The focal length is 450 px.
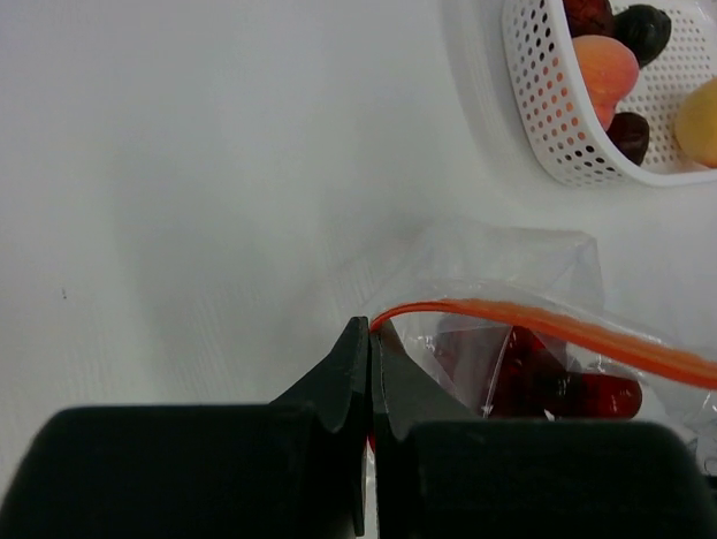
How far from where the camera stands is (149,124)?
0.29 metres

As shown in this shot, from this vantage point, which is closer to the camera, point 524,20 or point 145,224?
point 145,224

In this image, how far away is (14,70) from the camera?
0.27 metres

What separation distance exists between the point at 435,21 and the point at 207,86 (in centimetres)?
20.1

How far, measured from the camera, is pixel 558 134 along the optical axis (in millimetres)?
344

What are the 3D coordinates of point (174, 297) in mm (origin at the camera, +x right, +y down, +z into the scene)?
(-115, 18, 282)

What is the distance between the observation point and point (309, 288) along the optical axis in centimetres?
31.1

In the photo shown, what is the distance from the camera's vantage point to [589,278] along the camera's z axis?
39.3cm

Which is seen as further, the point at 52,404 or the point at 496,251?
the point at 496,251

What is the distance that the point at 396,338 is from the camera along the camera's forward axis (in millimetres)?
124

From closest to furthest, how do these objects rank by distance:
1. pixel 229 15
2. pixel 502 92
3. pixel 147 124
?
pixel 147 124
pixel 229 15
pixel 502 92

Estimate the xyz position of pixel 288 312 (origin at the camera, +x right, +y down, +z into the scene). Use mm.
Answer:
(-47, 29, 304)

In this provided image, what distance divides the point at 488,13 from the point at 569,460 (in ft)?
1.48

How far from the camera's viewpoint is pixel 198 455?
33mm

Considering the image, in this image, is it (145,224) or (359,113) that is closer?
(145,224)

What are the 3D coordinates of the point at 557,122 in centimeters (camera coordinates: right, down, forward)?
(15.3, -11.3, 34.0)

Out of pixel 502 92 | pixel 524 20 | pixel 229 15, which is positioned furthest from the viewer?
pixel 502 92

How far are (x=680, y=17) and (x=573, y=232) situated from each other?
0.995 ft

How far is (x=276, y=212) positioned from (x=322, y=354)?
0.10 meters

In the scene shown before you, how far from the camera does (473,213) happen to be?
0.36 meters

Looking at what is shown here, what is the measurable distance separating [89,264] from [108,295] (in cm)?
2.2

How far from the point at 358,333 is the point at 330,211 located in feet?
0.68

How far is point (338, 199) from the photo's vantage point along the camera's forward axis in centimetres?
32.7
